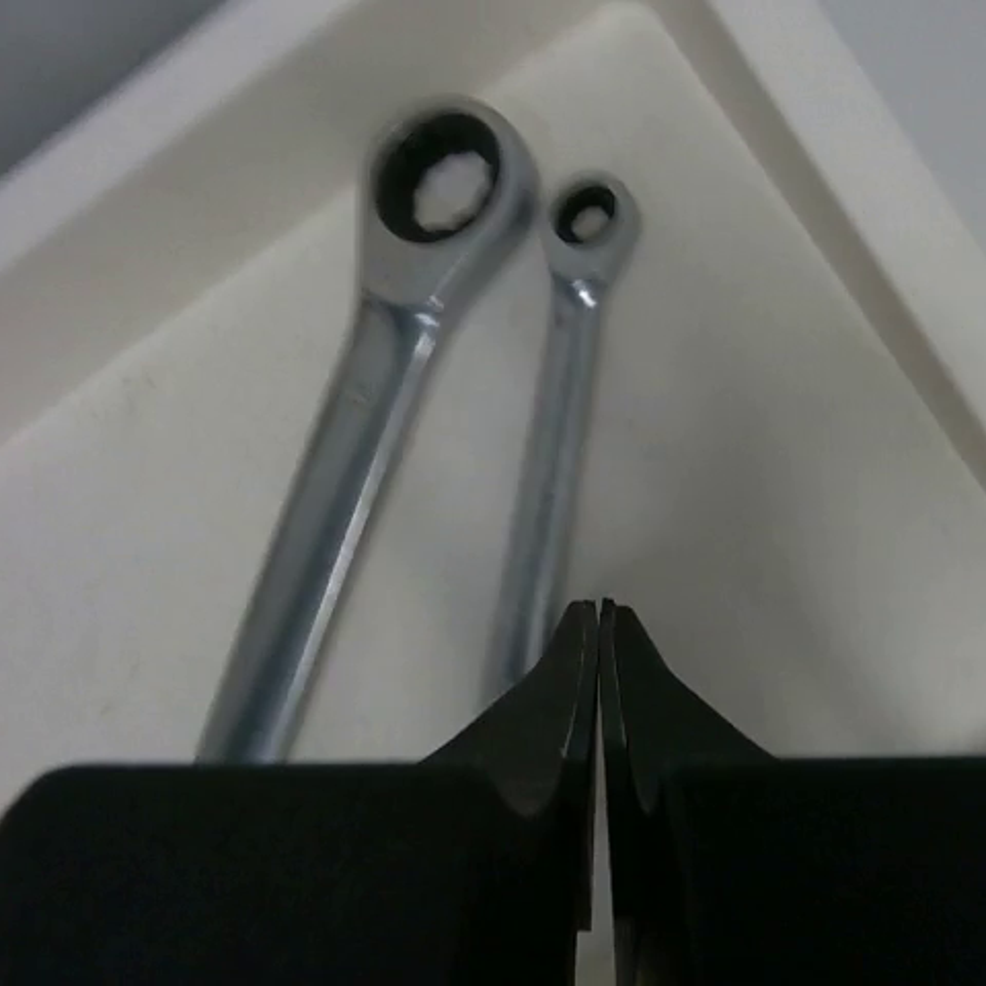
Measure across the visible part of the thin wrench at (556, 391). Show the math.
Physical size ≈ 10.3 cm
Edges: (495, 690), (602, 175)
Size in pixels = √((602 − 495)² + (690 − 175)²) = 526 px
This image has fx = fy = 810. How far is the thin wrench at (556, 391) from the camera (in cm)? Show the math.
Distance = focal length × physical size ÷ size in pixels = 810 × 10.3 ÷ 526 = 15.9 cm
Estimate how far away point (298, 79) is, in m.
0.16
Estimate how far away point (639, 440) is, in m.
0.15
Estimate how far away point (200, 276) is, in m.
0.18
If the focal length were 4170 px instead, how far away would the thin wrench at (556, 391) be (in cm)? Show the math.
Distance = focal length × physical size ÷ size in pixels = 4170 × 10.3 ÷ 526 = 81.7 cm
